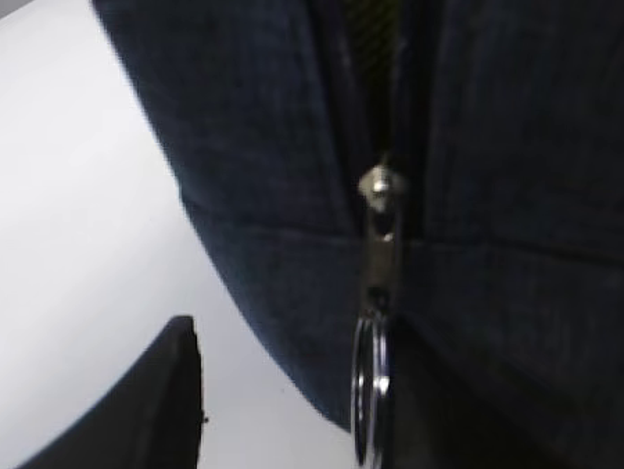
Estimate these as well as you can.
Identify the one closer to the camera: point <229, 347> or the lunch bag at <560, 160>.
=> the lunch bag at <560, 160>
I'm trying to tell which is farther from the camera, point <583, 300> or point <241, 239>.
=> point <241, 239>
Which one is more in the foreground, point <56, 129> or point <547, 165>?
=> point <547, 165>
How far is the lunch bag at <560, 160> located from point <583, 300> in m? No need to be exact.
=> around 0.03 m
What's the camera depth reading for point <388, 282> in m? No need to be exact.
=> around 0.11 m
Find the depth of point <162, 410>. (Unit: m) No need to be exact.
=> around 0.09 m
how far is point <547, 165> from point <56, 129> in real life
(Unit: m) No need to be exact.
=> around 0.37 m
